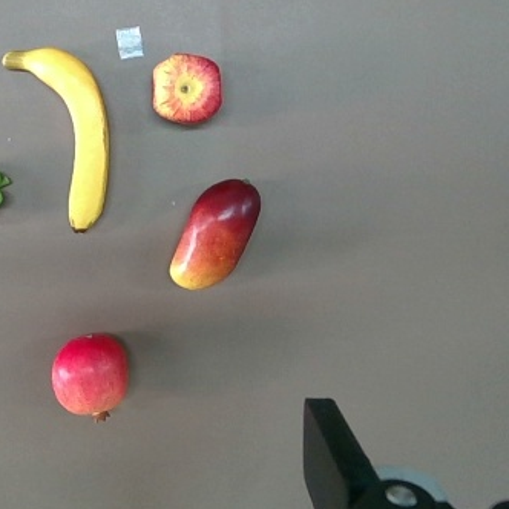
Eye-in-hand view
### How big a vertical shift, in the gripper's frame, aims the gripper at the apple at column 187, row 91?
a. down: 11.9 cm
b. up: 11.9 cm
b. up: 11.9 cm

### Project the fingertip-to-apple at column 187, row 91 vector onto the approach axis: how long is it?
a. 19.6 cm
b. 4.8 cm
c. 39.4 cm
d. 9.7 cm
c. 39.4 cm

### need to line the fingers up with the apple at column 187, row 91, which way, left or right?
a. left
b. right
b. right

